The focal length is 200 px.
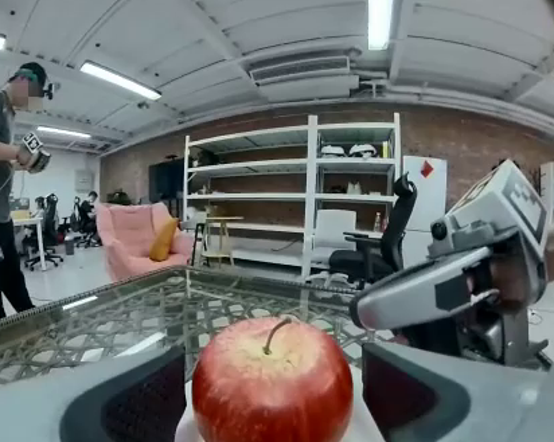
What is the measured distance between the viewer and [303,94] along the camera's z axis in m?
2.926

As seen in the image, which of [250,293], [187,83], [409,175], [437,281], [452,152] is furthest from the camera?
[187,83]

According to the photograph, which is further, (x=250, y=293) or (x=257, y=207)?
(x=257, y=207)

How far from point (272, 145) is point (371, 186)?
5.514 feet

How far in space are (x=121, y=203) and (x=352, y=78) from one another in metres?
4.324

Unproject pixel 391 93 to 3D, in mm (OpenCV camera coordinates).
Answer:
(1590, -1848, 2457)

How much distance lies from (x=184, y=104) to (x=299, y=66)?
2526 millimetres

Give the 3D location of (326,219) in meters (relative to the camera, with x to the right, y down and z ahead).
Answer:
(0.588, -0.023, 2.407)

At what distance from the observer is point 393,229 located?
4.987 feet

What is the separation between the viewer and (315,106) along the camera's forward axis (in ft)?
10.273

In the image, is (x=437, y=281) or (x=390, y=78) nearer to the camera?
(x=437, y=281)

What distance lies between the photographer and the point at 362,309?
11.3 cm

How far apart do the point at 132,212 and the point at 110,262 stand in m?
0.587

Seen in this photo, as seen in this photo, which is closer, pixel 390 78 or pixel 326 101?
pixel 390 78

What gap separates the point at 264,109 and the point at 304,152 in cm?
109.0

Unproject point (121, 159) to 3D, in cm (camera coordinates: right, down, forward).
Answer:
(-436.3, -187.1, 493.4)

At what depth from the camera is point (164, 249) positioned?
1.421 metres

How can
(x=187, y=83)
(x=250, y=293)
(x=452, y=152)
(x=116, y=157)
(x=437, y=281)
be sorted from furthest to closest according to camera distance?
(x=116, y=157) > (x=187, y=83) > (x=452, y=152) > (x=250, y=293) > (x=437, y=281)

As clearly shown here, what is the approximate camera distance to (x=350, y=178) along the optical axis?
9.551ft

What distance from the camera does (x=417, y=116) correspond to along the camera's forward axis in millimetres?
2604

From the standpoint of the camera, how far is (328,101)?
2945 millimetres

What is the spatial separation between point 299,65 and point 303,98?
2.185ft

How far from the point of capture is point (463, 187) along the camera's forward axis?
2378 millimetres
